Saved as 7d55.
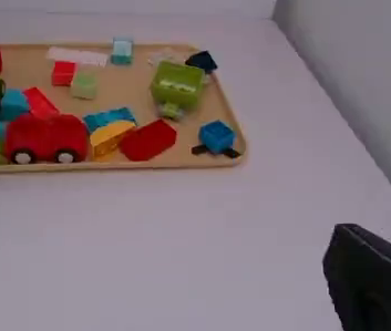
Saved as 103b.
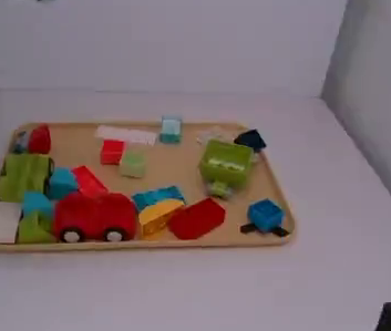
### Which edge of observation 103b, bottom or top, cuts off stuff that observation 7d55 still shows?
bottom

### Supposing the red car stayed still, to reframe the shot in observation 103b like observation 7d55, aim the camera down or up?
down

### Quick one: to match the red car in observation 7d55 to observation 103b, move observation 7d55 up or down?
down

